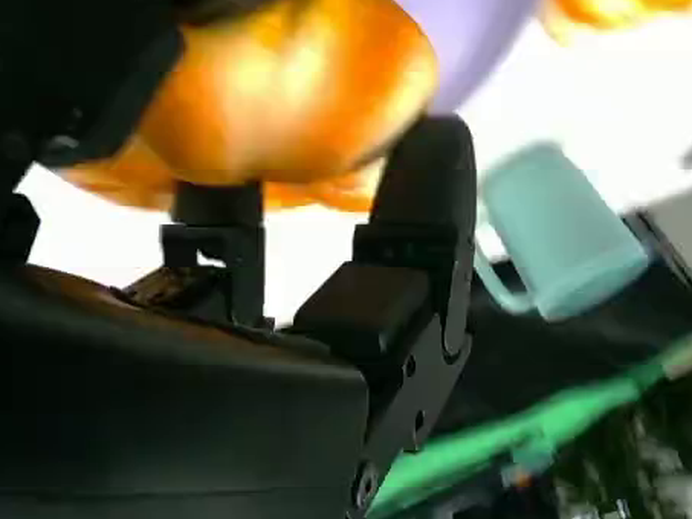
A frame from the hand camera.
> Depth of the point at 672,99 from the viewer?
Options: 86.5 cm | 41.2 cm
41.2 cm
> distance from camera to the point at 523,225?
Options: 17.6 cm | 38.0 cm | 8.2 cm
38.0 cm
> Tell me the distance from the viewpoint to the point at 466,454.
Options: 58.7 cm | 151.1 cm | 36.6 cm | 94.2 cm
94.2 cm
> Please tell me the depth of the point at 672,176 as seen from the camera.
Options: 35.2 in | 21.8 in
21.8 in
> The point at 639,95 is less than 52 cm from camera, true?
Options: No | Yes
Yes
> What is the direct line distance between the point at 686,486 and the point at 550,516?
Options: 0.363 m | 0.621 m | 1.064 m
1.064 m
